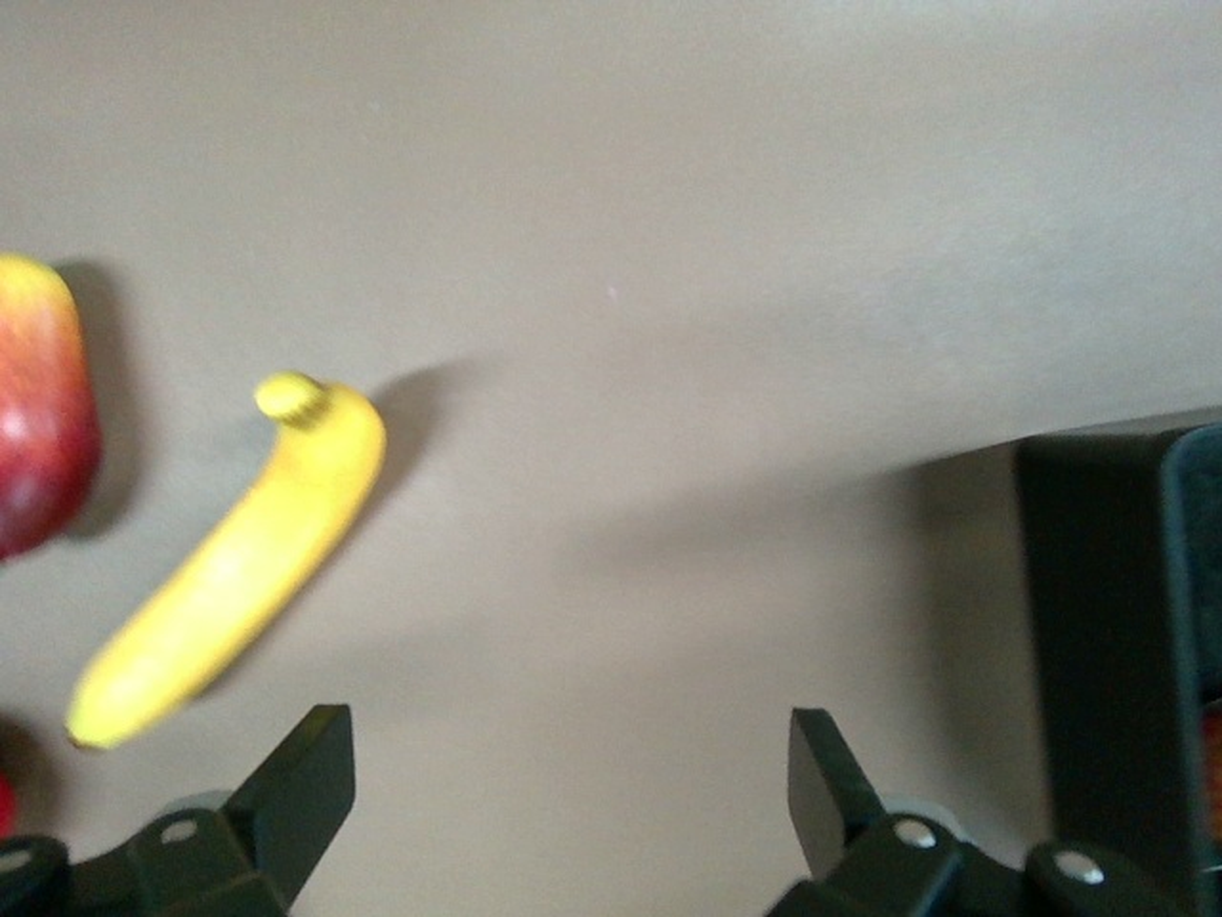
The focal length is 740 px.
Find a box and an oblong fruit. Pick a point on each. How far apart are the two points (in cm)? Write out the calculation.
Box: pixel (1127, 631), depth ≈ 27.2 cm
Oblong fruit: pixel (37, 430), depth ≈ 28.1 cm
Gap across the image ≈ 41.8 cm
Depth gap = 28.1 - 27.2 = 0.9 cm
Straight-line distance = √(gap across the image² + depth gap²) = √(41.8² + 0.9²) = 41.8 cm
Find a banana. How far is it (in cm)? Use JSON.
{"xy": [237, 562], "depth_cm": 29.8}
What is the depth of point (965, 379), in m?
0.333
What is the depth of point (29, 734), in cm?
33.8
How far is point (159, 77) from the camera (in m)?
0.313
